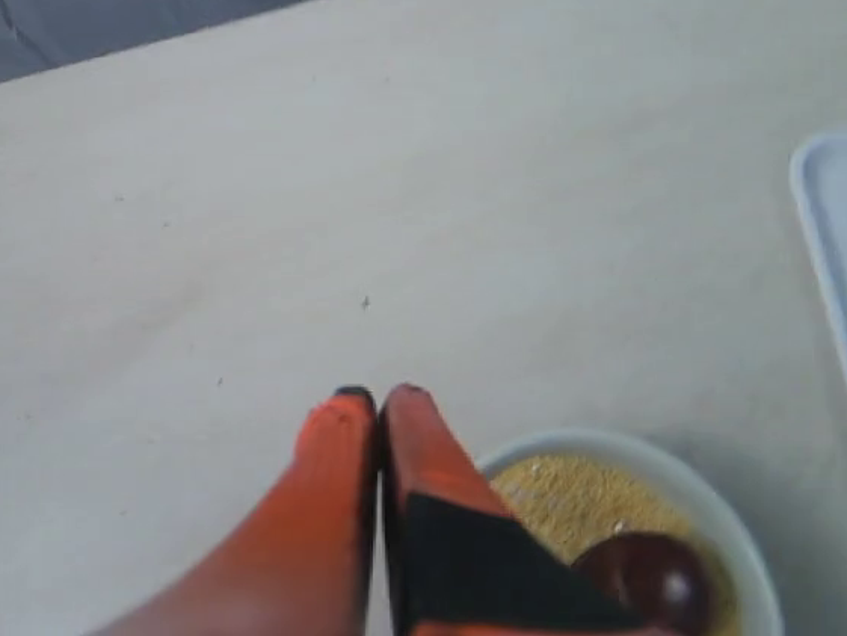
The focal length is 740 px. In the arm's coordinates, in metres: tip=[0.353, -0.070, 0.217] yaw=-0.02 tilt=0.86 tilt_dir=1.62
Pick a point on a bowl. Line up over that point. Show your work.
Bowl: pixel (646, 463)
Spot straight below the gripper: (421, 573)
Error right in the image ≈ 0.089 m
Error up in the image ≈ 0.035 m
Image right, in the arm's axes = (cos(yaw), sin(yaw)) = (cos(-0.02), sin(-0.02)) = (1.000, -0.020)
Image up, in the arm's axes = (-sin(yaw), cos(yaw)) = (0.020, 1.000)
Move = error right × image right + error up × image up = 0.089 × (1.000, -0.020) + 0.035 × (0.020, 1.000) = (0.090, 0.033) m
New position = tip + move = (0.353, -0.070) + (0.090, 0.033) = (0.443, -0.037) m
Distance to move = √(0.090² + 0.033²) = 0.096 m
Already lined up (within 0.02 m)? 0.096 ≥ 0.02, so no
